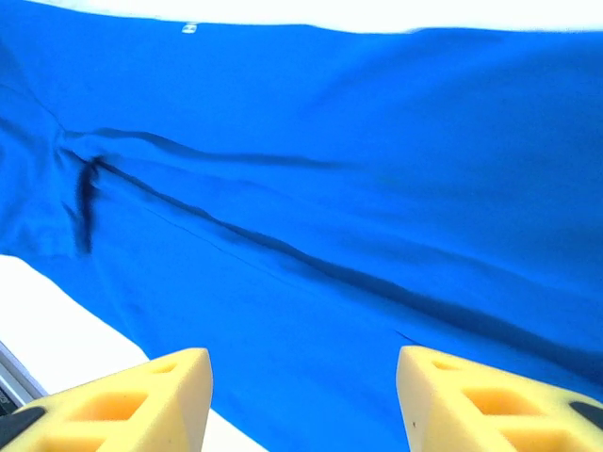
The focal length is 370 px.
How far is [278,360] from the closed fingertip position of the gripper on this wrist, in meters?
0.134

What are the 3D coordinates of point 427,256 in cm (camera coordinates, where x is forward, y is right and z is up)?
(17.4, 6.1, -1.4)

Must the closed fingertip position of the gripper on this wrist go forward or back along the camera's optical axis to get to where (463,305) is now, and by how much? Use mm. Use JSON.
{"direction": "forward", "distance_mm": 74}

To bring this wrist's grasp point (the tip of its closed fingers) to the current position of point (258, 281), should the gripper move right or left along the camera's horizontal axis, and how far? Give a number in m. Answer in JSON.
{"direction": "left", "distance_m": 0.025}

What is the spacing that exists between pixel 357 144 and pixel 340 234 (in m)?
0.047

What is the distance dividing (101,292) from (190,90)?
180mm

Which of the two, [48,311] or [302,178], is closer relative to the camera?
[302,178]

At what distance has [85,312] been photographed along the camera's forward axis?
1.061 ft

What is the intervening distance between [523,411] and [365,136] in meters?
0.147

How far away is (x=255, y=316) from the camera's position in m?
0.225

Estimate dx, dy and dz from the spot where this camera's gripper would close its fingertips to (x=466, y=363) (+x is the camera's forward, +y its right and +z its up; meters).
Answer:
(-0.015, 0.034, 0.006)

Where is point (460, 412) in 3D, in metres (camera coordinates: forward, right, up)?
(0.061, 0.027, -0.031)

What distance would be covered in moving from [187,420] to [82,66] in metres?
0.333

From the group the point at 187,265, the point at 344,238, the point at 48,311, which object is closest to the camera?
the point at 344,238

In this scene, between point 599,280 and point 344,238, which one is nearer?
point 599,280

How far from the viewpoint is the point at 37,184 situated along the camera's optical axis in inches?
13.52

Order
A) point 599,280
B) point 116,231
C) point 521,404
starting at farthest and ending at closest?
1. point 116,231
2. point 599,280
3. point 521,404

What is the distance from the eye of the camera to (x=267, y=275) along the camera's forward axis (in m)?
0.220

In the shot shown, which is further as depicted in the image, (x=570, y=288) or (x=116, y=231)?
(x=116, y=231)

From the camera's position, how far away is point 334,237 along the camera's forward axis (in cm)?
19.9

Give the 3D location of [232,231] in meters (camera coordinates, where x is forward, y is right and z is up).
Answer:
(0.236, -0.041, -0.002)

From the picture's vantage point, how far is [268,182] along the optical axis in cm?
22.0

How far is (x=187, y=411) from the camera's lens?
0.077 m

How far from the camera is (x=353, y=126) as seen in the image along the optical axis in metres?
0.192

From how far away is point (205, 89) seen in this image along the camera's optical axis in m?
0.245

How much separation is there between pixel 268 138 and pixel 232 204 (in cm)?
4.7

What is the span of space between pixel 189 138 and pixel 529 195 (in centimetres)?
20.1
